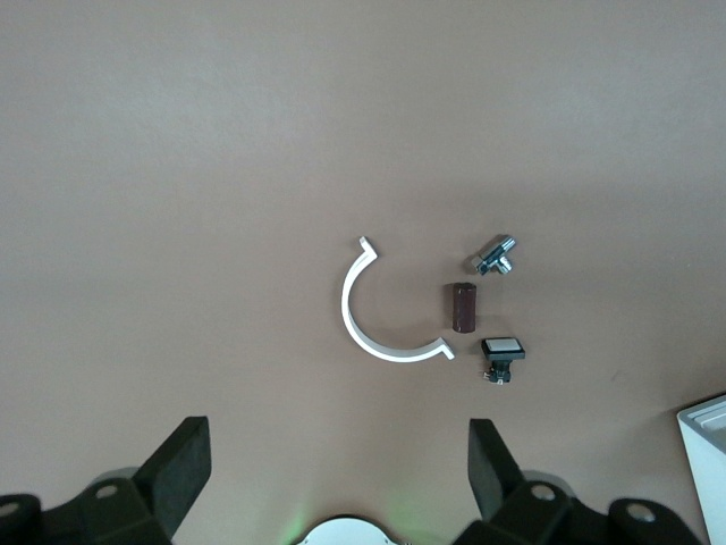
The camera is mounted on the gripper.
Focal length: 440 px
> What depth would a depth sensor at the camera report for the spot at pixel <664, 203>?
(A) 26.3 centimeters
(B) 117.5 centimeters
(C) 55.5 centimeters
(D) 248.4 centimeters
C
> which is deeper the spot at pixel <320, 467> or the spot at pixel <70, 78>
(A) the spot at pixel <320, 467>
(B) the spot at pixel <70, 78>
A
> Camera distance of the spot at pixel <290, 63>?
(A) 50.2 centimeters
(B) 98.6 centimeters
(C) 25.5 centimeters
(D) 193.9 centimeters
A
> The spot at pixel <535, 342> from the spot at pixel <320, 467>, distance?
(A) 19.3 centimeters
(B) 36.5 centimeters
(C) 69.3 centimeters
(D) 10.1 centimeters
B
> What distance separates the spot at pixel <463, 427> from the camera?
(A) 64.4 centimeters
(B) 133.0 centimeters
A
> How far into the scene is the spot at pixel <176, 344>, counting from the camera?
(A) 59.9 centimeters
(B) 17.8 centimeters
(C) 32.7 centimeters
A
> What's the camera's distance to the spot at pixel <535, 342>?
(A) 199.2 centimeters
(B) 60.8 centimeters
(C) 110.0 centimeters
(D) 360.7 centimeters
B
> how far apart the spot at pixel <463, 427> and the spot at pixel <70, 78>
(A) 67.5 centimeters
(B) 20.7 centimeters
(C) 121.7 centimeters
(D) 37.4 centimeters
A
